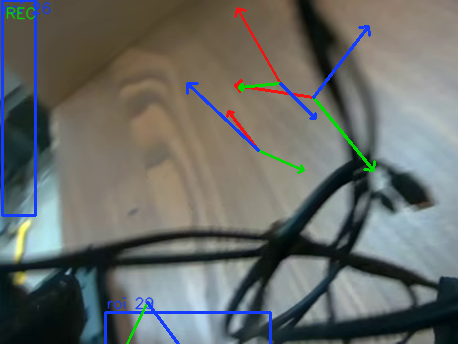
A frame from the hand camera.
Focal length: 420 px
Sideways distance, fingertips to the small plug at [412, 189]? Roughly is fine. 5 inches to the right
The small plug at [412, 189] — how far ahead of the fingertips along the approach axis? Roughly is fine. Around 9 inches
